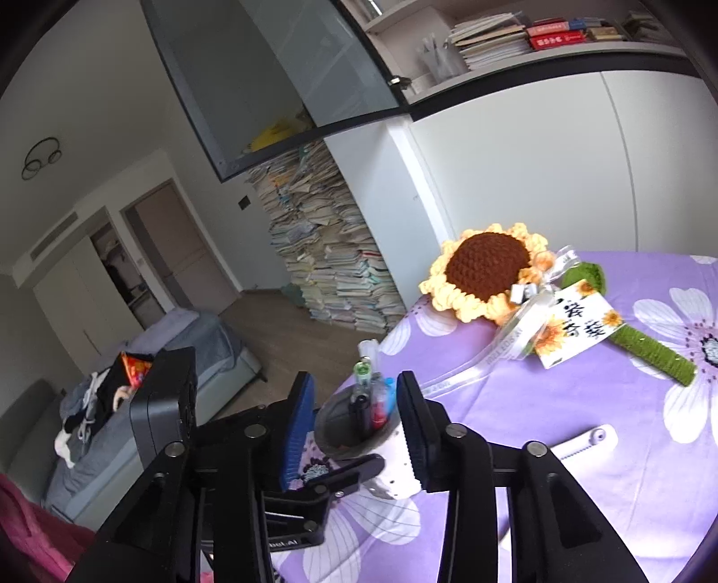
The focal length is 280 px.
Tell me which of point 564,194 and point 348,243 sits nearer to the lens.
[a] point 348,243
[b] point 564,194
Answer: [b]
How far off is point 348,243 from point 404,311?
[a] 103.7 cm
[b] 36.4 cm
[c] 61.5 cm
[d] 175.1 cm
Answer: [b]
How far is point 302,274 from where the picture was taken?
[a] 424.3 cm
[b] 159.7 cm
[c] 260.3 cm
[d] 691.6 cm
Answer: [b]
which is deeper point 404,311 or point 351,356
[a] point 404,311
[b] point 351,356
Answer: [b]
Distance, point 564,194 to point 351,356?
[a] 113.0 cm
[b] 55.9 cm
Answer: [a]
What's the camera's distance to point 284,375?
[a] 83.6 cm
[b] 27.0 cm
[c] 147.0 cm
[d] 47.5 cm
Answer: [c]
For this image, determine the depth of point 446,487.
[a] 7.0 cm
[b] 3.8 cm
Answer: [a]
